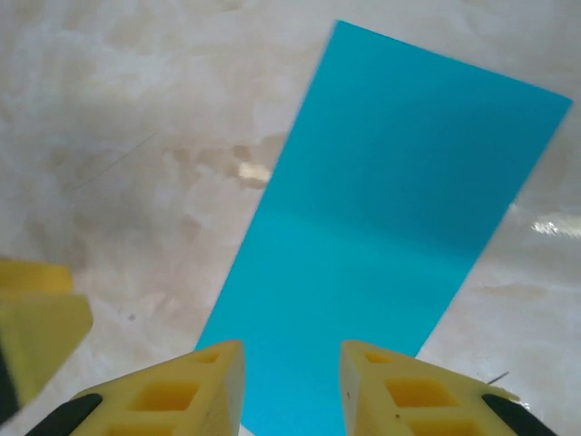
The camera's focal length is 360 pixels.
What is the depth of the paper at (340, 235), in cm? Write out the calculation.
Physical size ≈ 9.4 cm
Edge pixels: (261, 201), (458, 287)
Size in the image = √((458 − 261)² + (287 − 201)²) = 215 px
Depth = focal length × physical size ÷ size in the image = 360 × 9.4 ÷ 215 = 15.7 cm
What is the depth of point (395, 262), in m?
0.152
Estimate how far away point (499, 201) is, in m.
0.136
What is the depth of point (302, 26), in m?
0.158
